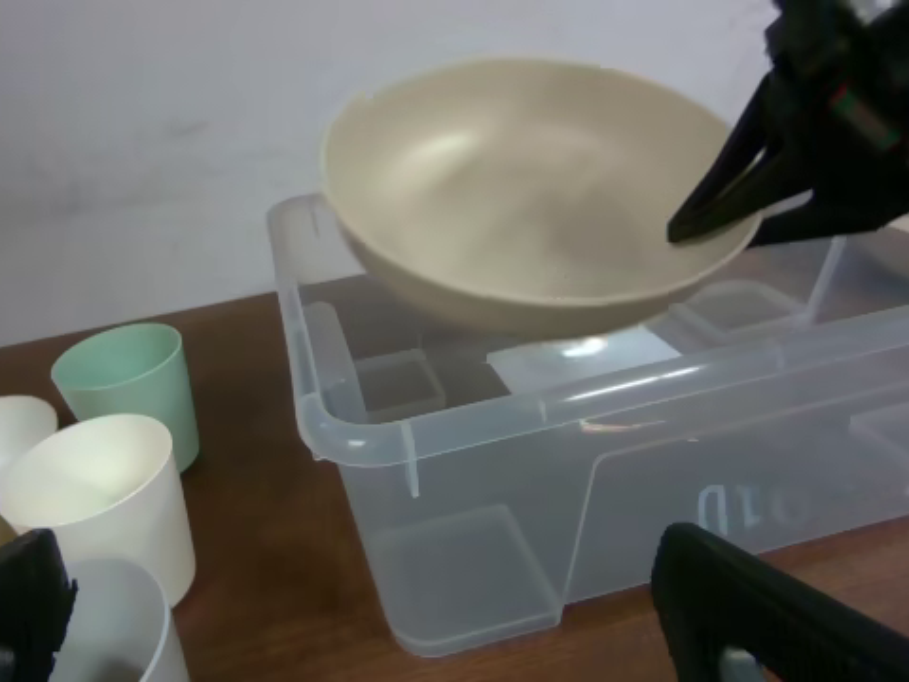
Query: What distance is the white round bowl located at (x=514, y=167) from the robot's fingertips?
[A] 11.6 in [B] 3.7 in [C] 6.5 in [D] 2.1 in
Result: [A] 11.6 in
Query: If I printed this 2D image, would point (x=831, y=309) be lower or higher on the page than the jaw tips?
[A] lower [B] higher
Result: [B] higher
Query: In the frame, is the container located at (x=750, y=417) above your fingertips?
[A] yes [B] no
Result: [A] yes
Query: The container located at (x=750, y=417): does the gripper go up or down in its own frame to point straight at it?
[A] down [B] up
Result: [A] down
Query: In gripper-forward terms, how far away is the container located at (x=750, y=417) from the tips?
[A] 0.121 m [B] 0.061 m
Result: [A] 0.121 m
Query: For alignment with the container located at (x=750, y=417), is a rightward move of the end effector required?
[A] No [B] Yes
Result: [B] Yes
